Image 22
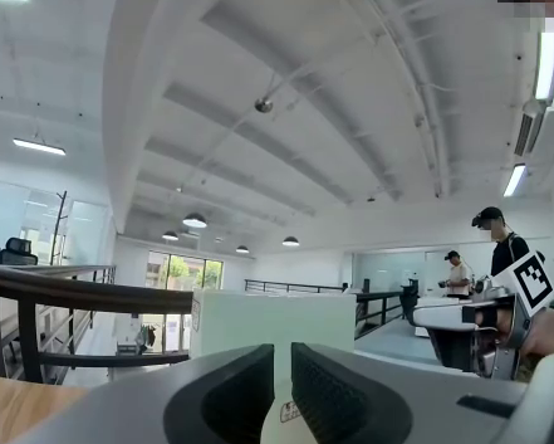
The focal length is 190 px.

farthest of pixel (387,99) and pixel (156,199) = pixel (156,199)
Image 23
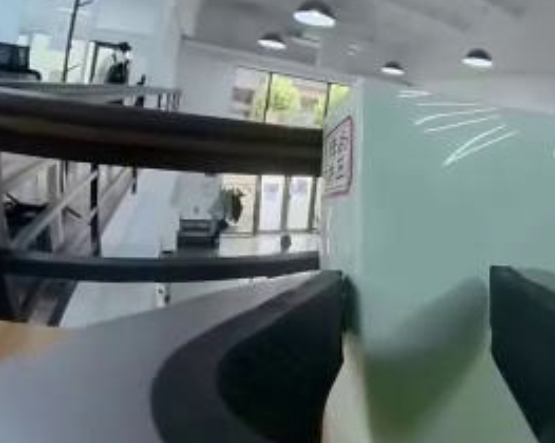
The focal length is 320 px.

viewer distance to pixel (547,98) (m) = 4.00
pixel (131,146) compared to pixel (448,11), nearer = pixel (131,146)
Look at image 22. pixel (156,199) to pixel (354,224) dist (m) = 6.60
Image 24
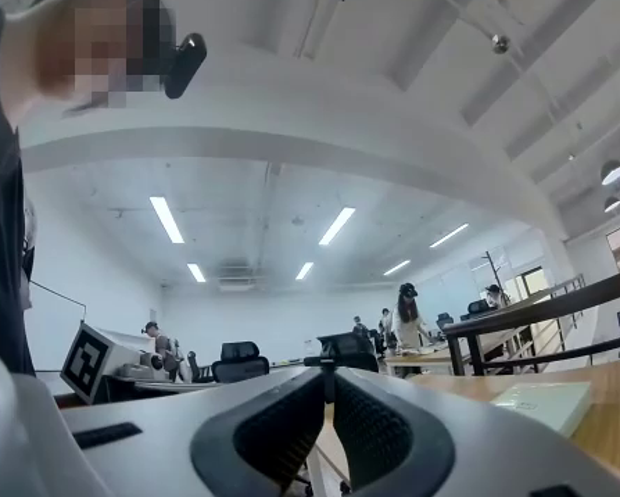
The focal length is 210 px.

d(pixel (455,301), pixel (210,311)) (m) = 7.12
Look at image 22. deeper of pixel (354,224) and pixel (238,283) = pixel (238,283)
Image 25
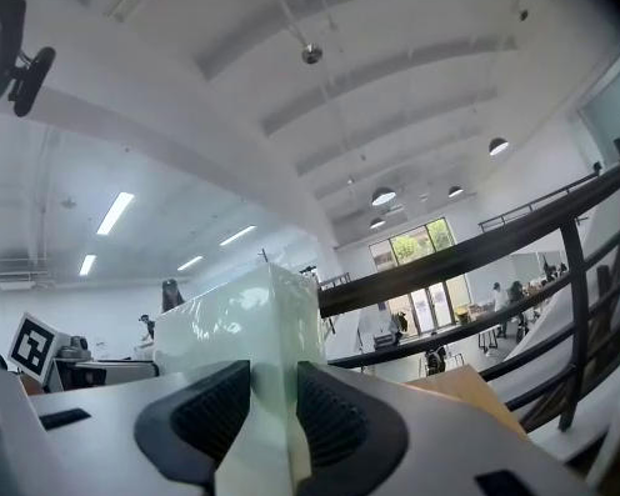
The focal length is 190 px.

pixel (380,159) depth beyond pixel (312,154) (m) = 0.78
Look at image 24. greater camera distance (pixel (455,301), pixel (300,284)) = pixel (300,284)
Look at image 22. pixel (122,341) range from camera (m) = 5.27
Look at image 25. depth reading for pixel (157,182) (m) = 2.83
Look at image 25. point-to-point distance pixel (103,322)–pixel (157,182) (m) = 4.36
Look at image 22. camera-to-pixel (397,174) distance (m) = 4.11
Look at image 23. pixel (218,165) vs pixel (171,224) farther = pixel (171,224)
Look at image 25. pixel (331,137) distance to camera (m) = 3.96
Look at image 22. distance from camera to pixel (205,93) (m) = 2.83
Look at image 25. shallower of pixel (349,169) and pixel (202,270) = pixel (349,169)
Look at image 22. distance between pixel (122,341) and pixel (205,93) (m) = 8.53
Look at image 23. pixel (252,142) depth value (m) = 0.51
